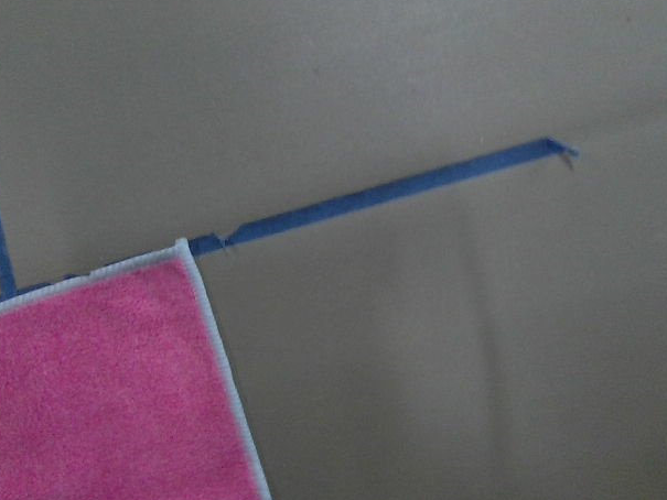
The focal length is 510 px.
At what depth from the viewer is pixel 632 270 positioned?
25.6 centimetres

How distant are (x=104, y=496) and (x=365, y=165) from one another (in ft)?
0.75

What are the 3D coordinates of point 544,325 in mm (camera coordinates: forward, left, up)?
(260, -108, -39)

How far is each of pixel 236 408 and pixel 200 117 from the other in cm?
16.0

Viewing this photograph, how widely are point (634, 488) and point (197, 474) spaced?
8.80 inches

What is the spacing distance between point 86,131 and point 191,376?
0.15 meters

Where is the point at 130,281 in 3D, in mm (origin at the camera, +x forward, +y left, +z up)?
(280, 111, -17)

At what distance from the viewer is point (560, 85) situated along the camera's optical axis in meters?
0.26

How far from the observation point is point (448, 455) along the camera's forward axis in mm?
263

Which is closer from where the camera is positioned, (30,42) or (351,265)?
(351,265)

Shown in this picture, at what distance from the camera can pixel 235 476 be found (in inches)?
10.67

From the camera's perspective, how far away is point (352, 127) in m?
0.27

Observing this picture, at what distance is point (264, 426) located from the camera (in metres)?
0.27

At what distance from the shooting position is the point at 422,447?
0.26 meters

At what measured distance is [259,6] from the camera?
0.920 feet

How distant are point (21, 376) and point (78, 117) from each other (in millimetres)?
149

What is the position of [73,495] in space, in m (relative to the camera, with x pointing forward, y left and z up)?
(0.280, 0.142, -0.134)

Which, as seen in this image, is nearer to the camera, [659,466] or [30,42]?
[659,466]

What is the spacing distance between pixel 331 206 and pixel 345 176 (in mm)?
18

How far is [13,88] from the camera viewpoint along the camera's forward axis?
0.29 m

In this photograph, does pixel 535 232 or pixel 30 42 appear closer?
pixel 535 232
